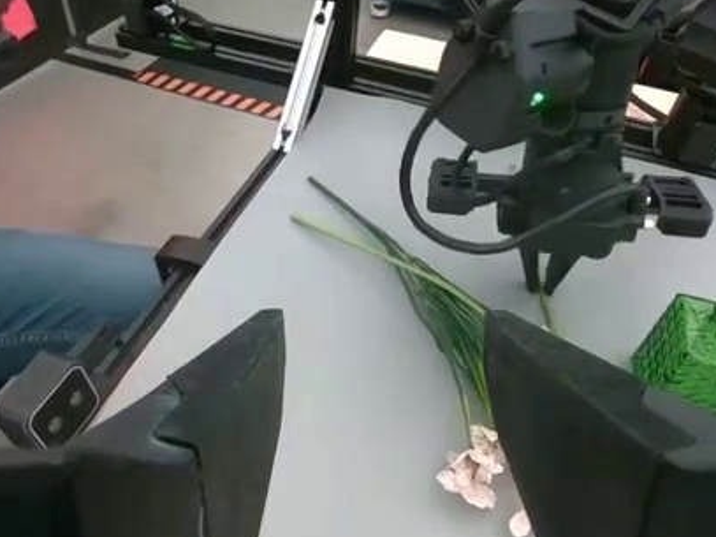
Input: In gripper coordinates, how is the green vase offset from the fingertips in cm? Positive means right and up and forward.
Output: (20.6, -12.6, 18.5)
